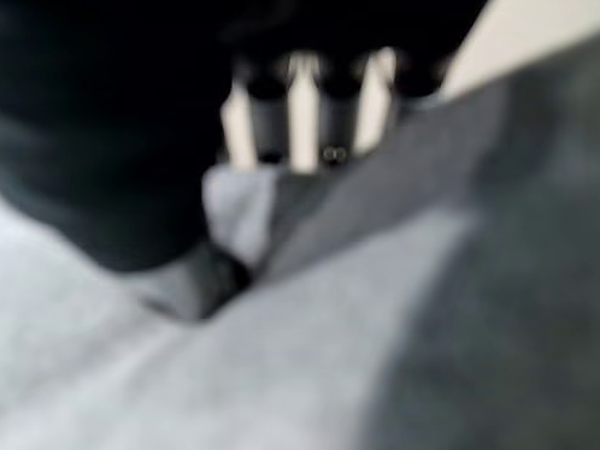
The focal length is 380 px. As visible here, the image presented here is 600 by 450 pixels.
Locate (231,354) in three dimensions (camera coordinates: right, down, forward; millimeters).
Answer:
(-18, 35, 102)

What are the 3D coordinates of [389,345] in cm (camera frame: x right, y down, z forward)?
(2.0, 2.7, 8.2)

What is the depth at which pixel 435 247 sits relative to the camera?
0.089 metres

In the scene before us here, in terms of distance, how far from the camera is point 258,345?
9.8 cm

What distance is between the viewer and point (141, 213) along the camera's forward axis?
0.254 ft

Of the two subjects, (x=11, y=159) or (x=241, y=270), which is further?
(x=241, y=270)

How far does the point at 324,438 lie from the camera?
3.04 inches

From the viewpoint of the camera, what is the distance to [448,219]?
0.299 feet

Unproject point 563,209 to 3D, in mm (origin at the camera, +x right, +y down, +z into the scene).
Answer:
(55, -3, 79)

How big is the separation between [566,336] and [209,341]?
0.087 meters

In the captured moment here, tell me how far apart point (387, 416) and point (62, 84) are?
0.085m

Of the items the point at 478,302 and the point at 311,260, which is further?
the point at 311,260

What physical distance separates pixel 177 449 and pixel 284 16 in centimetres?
10.0

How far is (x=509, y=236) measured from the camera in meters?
0.082

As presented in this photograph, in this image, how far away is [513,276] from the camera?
0.076 m

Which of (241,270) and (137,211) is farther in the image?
(241,270)

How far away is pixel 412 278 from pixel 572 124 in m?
0.043

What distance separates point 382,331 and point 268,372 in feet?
0.100

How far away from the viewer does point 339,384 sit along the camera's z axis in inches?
3.25

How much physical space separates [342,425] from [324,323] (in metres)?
0.024

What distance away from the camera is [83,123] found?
0.237 ft

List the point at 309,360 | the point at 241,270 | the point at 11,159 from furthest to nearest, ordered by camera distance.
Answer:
1. the point at 241,270
2. the point at 309,360
3. the point at 11,159

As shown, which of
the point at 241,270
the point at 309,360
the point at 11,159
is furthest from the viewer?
the point at 241,270
